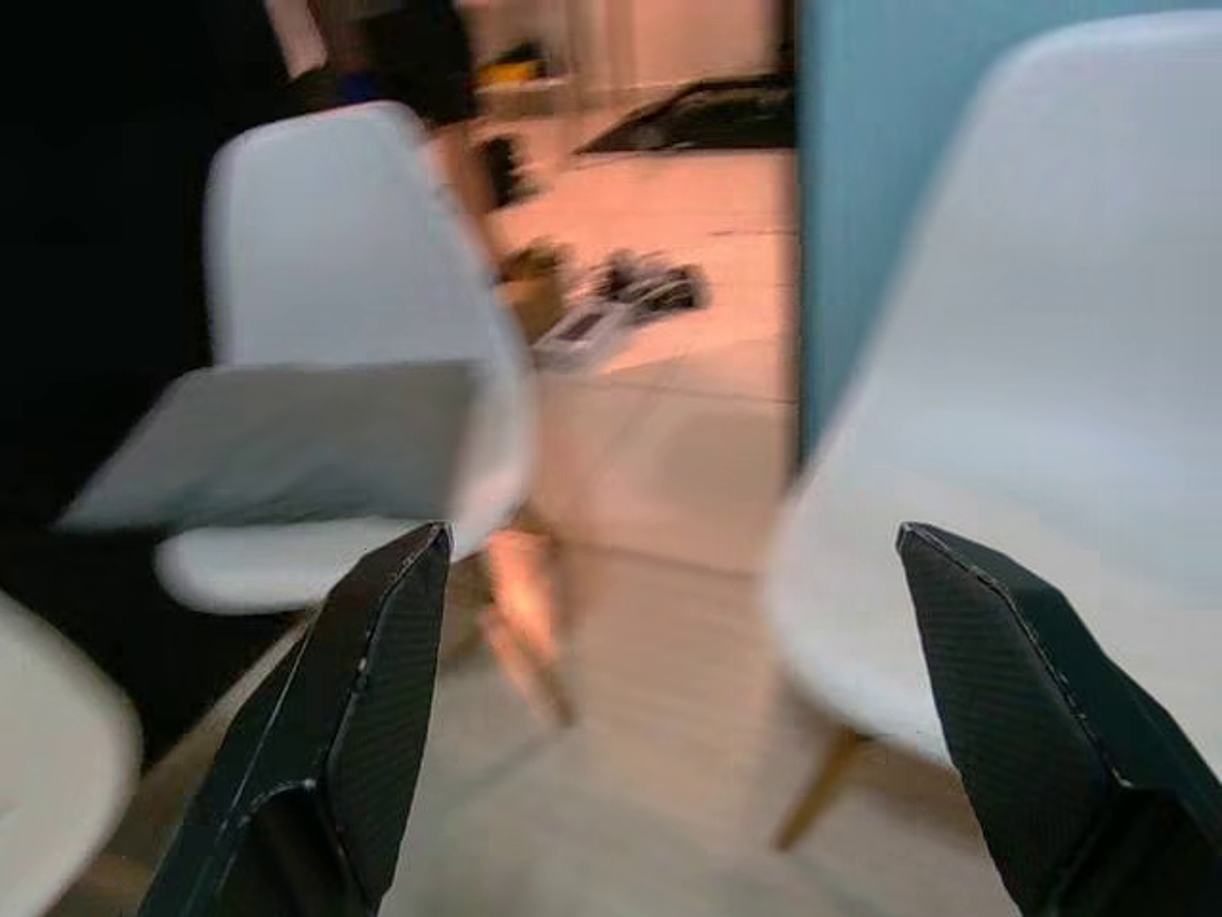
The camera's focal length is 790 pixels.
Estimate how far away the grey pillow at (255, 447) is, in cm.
87.5
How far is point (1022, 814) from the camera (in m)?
0.081
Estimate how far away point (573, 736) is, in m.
1.026
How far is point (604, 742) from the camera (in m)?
1.010
